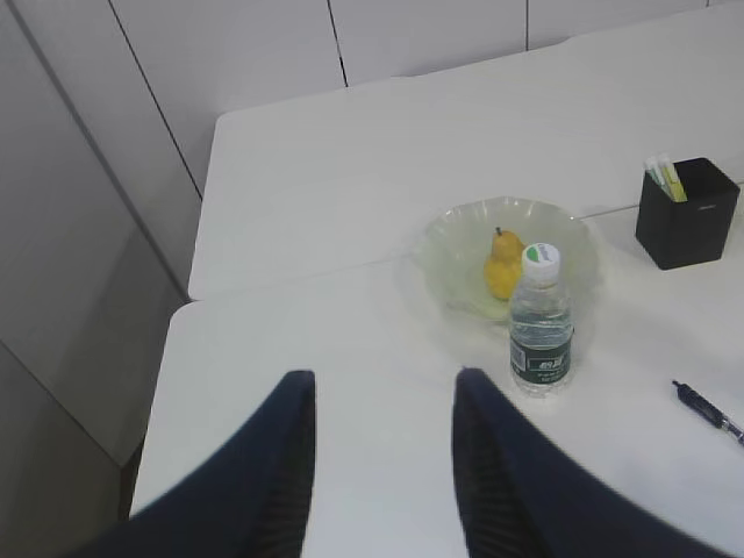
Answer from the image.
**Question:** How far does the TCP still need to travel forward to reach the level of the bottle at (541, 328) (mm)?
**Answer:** To be level with the bottle at (541, 328), the gripper must still advance 368 millimetres.

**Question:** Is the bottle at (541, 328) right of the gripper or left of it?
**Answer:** Relative to the gripper, the bottle at (541, 328) is on the right.

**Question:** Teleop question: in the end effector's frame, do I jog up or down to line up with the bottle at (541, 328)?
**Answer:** In gripper coordinates, pointing straight at the bottle at (541, 328) requires the gripper to move down.

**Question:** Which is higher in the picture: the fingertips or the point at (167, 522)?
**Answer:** The fingertips are higher in the picture.

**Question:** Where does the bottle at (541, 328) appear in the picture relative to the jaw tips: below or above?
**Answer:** In the picture, the bottle at (541, 328) is above the jaw tips.

